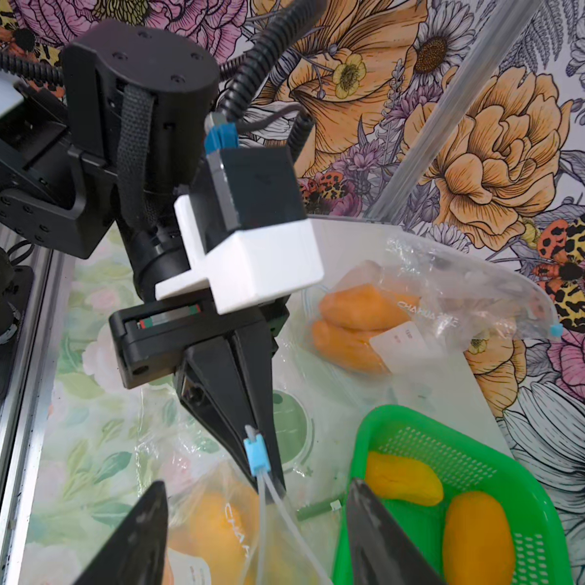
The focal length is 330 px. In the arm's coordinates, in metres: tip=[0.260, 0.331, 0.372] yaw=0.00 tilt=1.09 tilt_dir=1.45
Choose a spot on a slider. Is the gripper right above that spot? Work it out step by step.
Slider: pixel (257, 453)
Spot straight below the gripper: (187, 536)
Error right in the picture ~ 0.012 m
Error up in the picture ~ 0.022 m
Picture right, in the arm's axes = (cos(yaw), sin(yaw)) = (cos(0.00), sin(0.00)) = (1.000, 0.000)
Picture up, in the arm's axes = (-sin(yaw), cos(yaw)) = (0.000, 1.000)
Move = error right * picture right + error up * picture up = 0.012 * (1.000, 0.000) + 0.022 * (0.000, 1.000) = (0.012, 0.022) m
Target = tip + move = (0.260, 0.331) + (0.012, 0.022) = (0.272, 0.353) m
Length of the move = sqrt(0.012**2 + 0.022**2) = 0.025 m
Lined up (within 0.02 m)? 0.025 >= 0.02, so no
